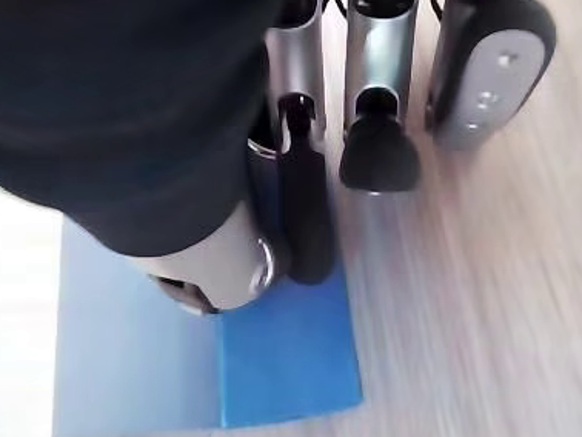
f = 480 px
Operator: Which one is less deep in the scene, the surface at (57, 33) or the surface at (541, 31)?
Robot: the surface at (57, 33)
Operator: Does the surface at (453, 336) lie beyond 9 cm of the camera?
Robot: yes
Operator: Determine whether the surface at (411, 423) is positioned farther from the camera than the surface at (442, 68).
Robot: yes
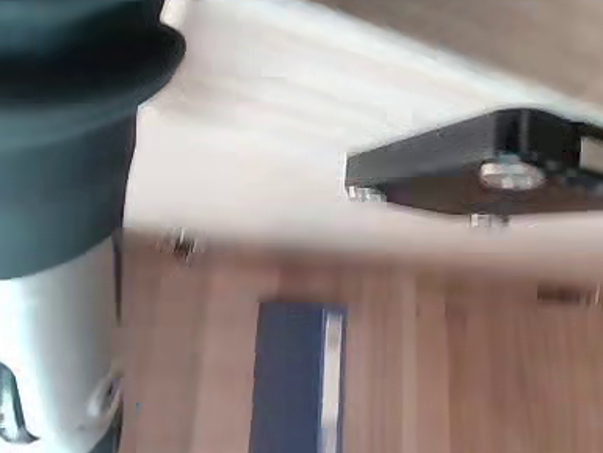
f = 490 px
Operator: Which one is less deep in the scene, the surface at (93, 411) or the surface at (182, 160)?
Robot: the surface at (93, 411)
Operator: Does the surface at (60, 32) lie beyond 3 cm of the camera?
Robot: yes
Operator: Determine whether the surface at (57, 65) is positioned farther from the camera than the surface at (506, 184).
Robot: no
